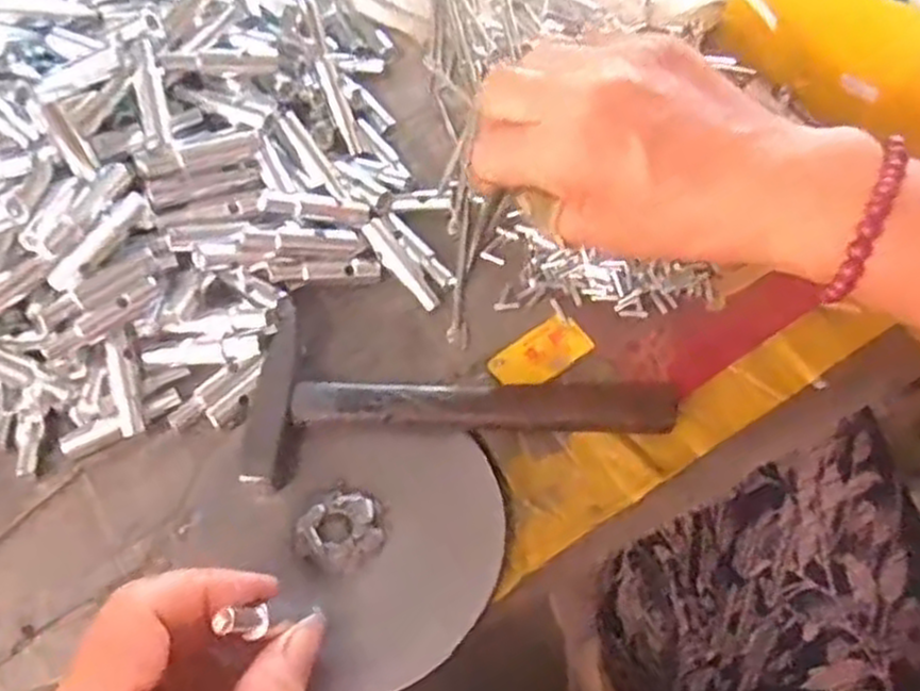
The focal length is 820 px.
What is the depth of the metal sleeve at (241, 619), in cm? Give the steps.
Edge pixels: (211, 627), (271, 620)
Actual size ≈ 1.9 cm
Size in the image = √((271 - 211)² + (627 - 620)²) = 60 px
Depth = focal length × actual size / size in the image = 820 × 1.9 / 60 = 26.0 cm
